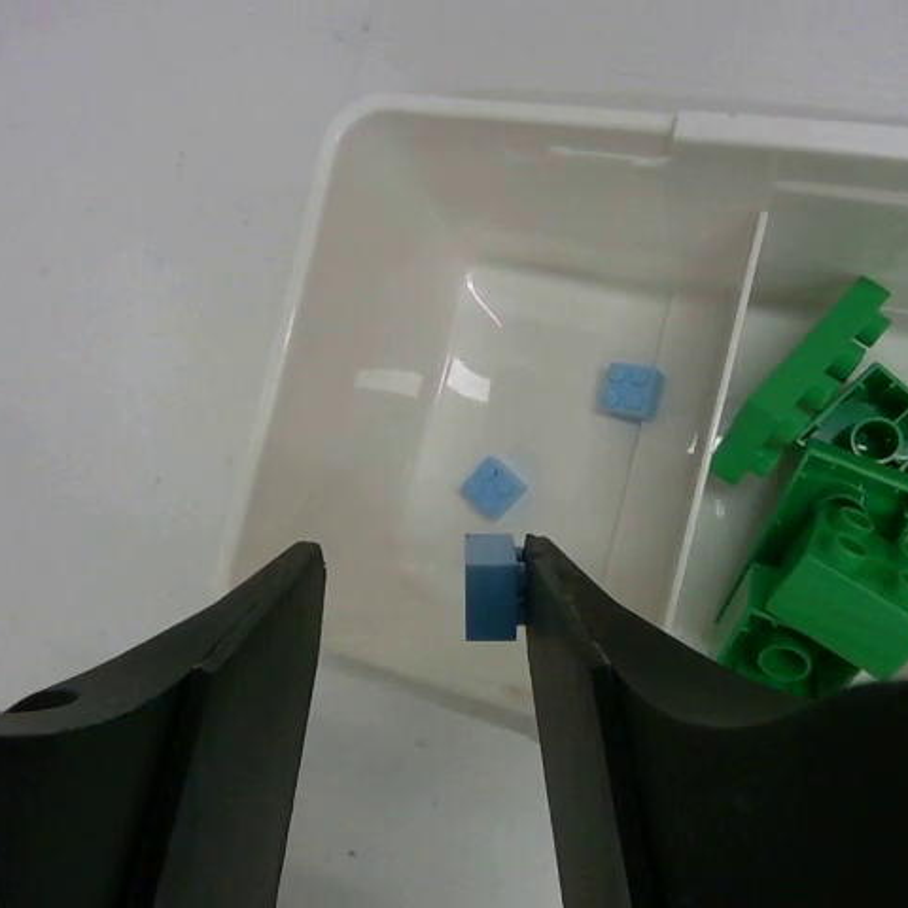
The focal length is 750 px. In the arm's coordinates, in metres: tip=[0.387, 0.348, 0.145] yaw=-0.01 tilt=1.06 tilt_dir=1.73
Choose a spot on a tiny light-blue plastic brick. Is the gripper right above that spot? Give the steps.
Tiny light-blue plastic brick: pixel (494, 585)
Going straight down, the gripper lands at: (530, 565)
Gap right in the image ~ 0.015 m, ignoring height (the point only appears left of the landing spot because of the viewpoint)
Gap up in the image ~ -0.006 m
Image right, in the arm's axes = (cos(yaw), sin(yaw)) = (cos(-0.01), sin(-0.01)) = (1.000, -0.010)
Image up, in the arm's axes = (-sin(yaw), cos(yaw)) = (0.010, 1.000)
Move = gap right * image right + gap up * image up = 0.015 * (1.000, -0.010) + (-0.006) * (0.010, 1.000) = (0.015, -0.006) m
New position = tip + move = (0.387, 0.348) + (0.015, -0.006) = (0.402, 0.342) m
Distance to move = sqrt(0.015**2 + (-0.006)**2) = 0.016 m
Lined up (within 0.02 m)? 0.016 < 0.02, so yes
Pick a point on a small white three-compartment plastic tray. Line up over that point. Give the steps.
Small white three-compartment plastic tray: pixel (481, 120)
Going straight down, the gripper lands at: (530, 565)
Gap right in the image ~ 0.009 m, ignoring height (the point only appears left of the landing spot because of the viewpoint)
Gap up in the image ~ 0.105 m
Image right, in the arm's axes = (cos(yaw), sin(yaw)) = (cos(-0.01), sin(-0.01)) = (1.000, -0.010)
Image up, in the arm's axes = (-sin(yaw), cos(yaw)) = (0.010, 1.000)
Move = gap right * image right + gap up * image up = 0.009 * (1.000, -0.010) + 0.105 * (0.010, 1.000) = (0.010, 0.105) m
New position = tip + move = (0.387, 0.348) + (0.010, 0.105) = (0.397, 0.453) m
Distance to move = sqrt(0.010**2 + 0.105**2) = 0.105 m
Lined up to begin with (within 0.02 m)? 0.105 >= 0.02, so no
